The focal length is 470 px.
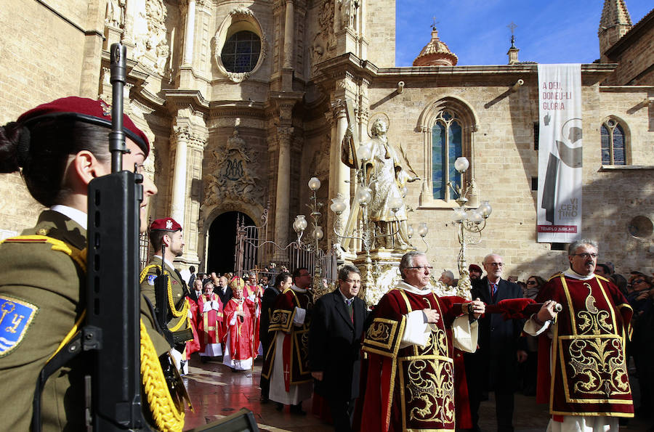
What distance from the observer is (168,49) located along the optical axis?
73.7 ft

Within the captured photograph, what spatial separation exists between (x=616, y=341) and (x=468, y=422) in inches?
62.2

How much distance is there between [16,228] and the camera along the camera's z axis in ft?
40.5

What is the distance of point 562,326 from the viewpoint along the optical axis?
14.6ft

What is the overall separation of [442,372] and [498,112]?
16683mm

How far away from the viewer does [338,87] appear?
18.4 metres

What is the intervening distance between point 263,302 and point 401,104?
507 inches

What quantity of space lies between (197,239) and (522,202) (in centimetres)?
1376

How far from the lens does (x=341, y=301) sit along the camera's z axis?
5.83m

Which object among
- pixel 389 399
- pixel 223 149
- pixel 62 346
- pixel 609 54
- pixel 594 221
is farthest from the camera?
pixel 609 54

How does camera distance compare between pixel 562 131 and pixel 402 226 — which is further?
pixel 562 131

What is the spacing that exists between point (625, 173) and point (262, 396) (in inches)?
663

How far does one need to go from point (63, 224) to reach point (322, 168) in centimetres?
1912

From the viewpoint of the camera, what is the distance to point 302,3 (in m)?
22.3

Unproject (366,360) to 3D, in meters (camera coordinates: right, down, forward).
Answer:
(0.42, 1.54, 5.01)

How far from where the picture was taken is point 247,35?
23906 mm

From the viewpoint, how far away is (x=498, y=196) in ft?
59.6

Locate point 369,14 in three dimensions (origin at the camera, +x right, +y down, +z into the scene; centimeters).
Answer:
(183, -869, 2030)

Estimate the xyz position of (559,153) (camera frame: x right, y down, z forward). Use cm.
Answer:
(879, -237, 1781)

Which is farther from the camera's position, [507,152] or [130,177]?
[507,152]

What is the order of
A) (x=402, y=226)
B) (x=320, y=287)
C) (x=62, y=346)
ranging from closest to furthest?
(x=62, y=346) < (x=320, y=287) < (x=402, y=226)

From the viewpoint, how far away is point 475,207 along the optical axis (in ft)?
58.1

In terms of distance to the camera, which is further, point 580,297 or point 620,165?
point 620,165
